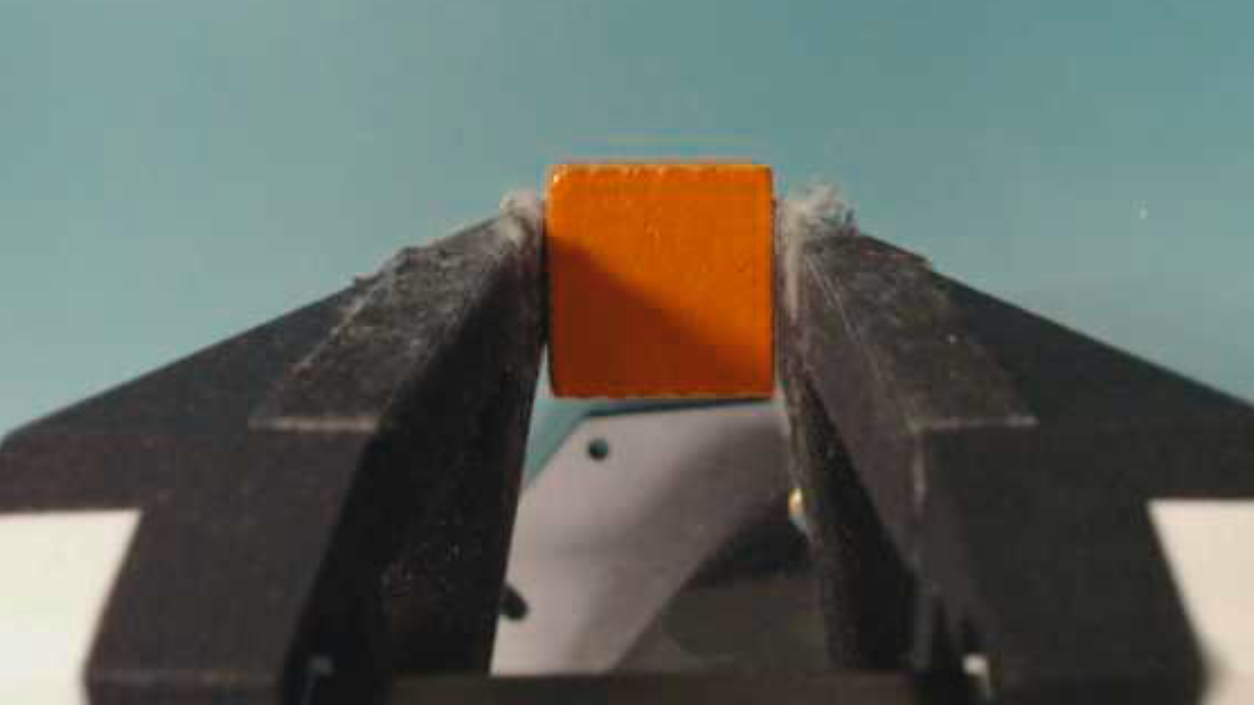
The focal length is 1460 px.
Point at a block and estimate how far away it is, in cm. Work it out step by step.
Position in the image: (660, 278)
Opposite edges: (659, 163), (659, 399)
Apparent span = 399 - 163 = 236 px
Real span ~ 2.5 cm
Distance = focal length * real span / apparent span = 1460 * 2.5 / 236 = 15.5 cm
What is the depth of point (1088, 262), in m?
0.314
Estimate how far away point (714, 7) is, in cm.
32.3
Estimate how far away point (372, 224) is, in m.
0.328
